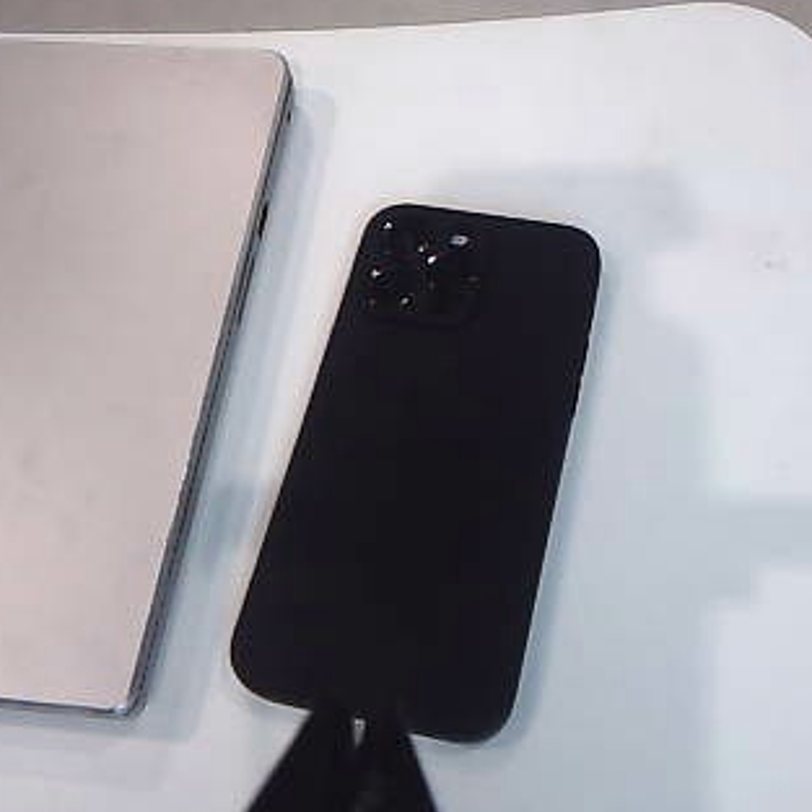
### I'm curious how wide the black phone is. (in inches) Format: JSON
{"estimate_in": 3}

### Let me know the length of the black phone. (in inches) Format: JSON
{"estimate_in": 6}

